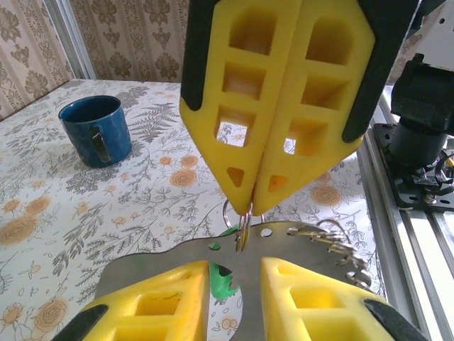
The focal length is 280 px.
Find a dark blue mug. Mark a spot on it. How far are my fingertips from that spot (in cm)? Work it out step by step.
Where the fingertips would meet: pixel (234, 272), depth ≈ 9.4 cm
Dark blue mug: pixel (86, 114), depth ≈ 44.4 cm
Forward = object depth - fingertip depth = 44.4 - 9.4 = 35.0 cm
Right of the fingertips ≈ -23.3 cm
Down from the fingertips ≈ -12.6 cm
Straight-line distance = sqrt(forward^2 + right^2 + down^2) = sqrt(35.0^2 + (-23.3)^2 + (-12.6)^2) = 43.9 cm
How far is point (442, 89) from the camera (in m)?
0.306
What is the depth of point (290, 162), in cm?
7.7
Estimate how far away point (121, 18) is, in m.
0.681
